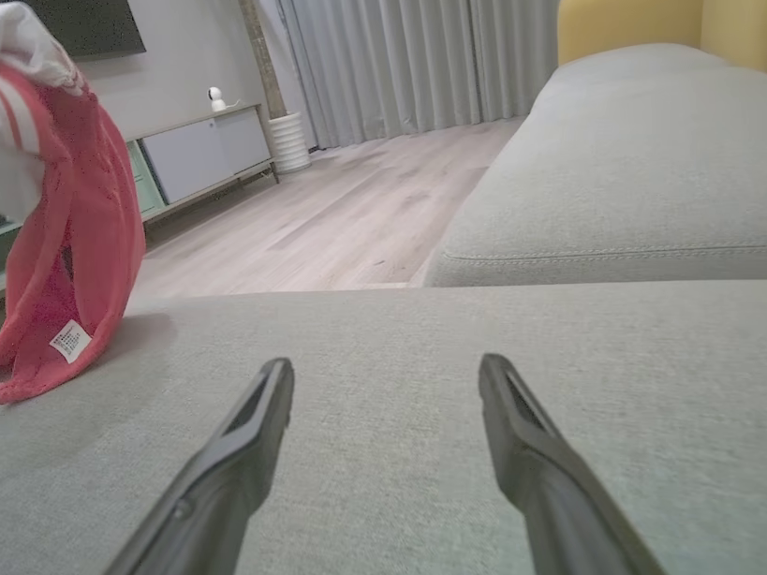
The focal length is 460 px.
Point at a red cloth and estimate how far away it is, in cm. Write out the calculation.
Location: (85, 218)
Endpoints: (29, 397), (74, 88)
Apparent size = √((74 − 29)² + (397 − 88)²) = 312 px
Real size ≈ 22.3 cm
Distance from the camera = focal length × real size / apparent size = 460 × 22.3 / 312 = 32.9 cm
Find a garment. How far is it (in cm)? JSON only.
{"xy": [31, 136], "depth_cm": 27.8}
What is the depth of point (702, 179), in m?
0.46
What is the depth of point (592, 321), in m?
0.26
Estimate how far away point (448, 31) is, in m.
3.17
